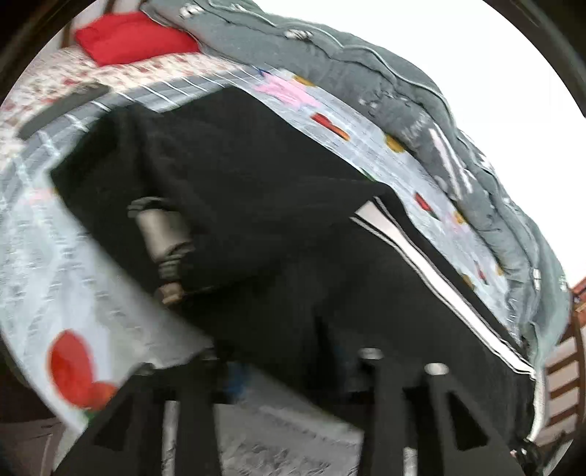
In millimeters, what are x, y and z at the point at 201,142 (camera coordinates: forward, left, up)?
(148, 67, 85)

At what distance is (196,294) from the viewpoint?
0.110 metres

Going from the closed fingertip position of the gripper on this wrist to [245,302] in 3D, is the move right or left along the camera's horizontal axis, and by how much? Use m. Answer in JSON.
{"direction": "left", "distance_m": 0.023}

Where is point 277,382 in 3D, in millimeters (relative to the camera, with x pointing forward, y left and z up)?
(108, 7, -69)

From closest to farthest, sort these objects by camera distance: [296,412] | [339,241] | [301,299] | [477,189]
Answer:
1. [296,412]
2. [301,299]
3. [339,241]
4. [477,189]

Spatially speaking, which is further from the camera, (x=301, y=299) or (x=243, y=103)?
(x=243, y=103)

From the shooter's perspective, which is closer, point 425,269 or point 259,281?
point 259,281

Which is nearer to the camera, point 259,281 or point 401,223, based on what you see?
point 259,281

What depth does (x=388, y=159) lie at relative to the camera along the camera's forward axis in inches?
15.18

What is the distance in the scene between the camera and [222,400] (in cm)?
6.2

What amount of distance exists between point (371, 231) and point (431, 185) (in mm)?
355

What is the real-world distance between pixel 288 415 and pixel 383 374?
68mm

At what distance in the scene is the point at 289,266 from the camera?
140mm

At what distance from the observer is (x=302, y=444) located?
0.093m

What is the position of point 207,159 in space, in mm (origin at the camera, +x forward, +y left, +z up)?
(142, 57, 67)

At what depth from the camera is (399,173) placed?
15.08 inches

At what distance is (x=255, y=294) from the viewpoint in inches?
4.75

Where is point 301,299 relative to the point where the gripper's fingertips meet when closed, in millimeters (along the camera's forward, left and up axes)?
(2, -7, 8)

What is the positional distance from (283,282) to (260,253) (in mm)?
24

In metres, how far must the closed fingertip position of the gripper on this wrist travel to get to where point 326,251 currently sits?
0.057

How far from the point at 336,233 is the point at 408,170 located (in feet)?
1.136

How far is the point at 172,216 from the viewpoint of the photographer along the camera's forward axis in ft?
0.354

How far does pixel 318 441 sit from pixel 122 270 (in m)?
0.148

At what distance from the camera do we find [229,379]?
0.232 ft

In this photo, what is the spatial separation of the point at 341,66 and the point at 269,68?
17.3cm

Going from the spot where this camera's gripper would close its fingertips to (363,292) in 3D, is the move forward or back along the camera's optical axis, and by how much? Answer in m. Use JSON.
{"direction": "forward", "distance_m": 0.030}

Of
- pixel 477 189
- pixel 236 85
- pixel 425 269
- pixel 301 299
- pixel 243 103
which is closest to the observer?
pixel 301 299
